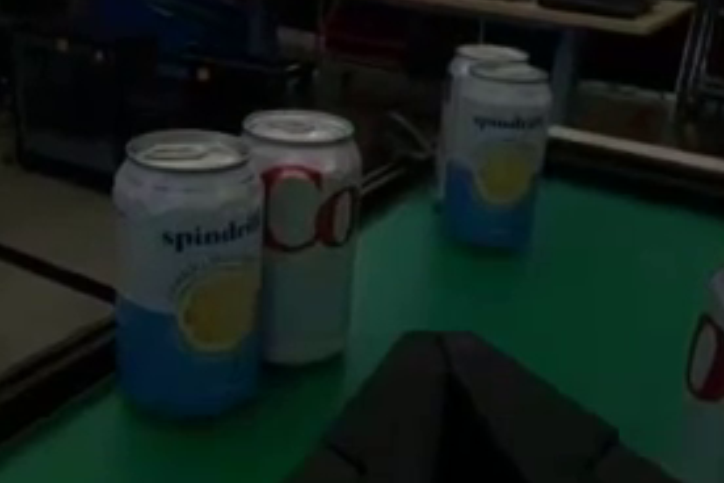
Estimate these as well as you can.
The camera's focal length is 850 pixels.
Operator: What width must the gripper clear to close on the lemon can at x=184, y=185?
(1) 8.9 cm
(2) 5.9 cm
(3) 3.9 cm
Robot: 2
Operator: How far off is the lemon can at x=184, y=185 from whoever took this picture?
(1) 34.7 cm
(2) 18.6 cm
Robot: 1
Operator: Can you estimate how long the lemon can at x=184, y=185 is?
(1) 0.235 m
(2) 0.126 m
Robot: 2
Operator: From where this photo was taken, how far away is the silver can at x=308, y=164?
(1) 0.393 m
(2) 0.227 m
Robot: 1
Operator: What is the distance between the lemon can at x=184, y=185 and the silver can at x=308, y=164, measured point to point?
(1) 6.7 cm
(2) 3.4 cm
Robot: 1
